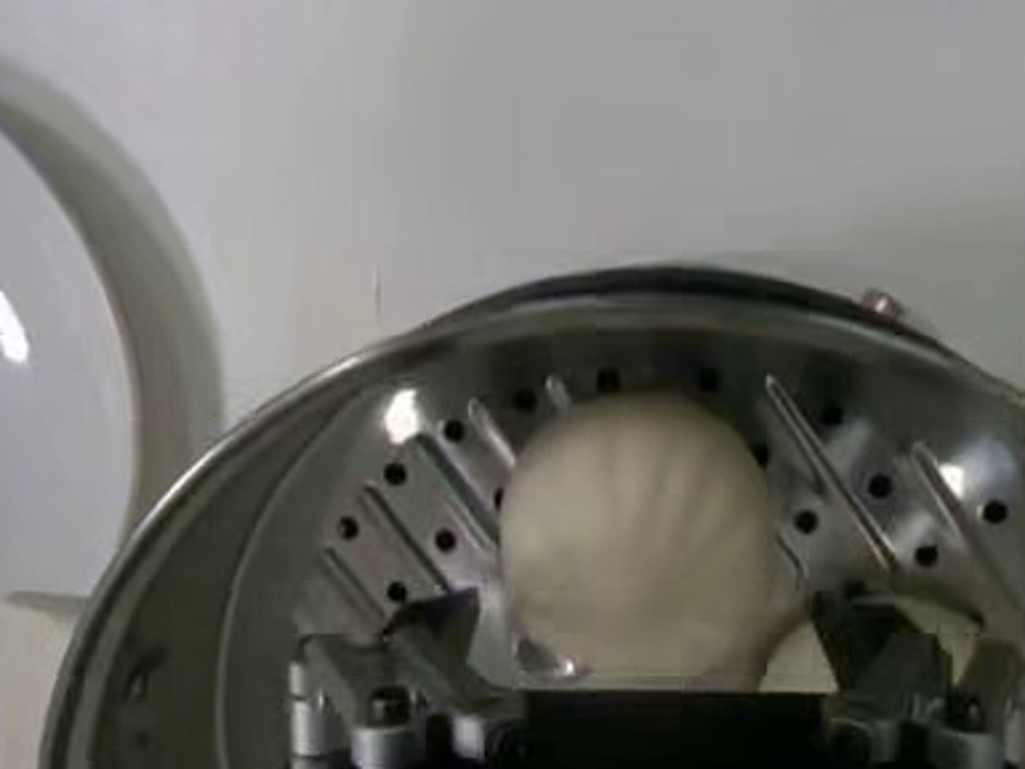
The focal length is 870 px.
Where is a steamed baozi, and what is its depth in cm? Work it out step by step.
Position in the image: (637, 544)
Edges: (508, 568), (772, 517)
Apparent size = √((772 − 508)² + (568 − 517)²) = 269 px
True size ≈ 7.6 cm
Distance = focal length × true size ÷ apparent size = 870 × 7.6 ÷ 269 = 24.6 cm
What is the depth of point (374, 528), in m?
0.27
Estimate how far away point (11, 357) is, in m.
0.41
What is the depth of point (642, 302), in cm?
17.5
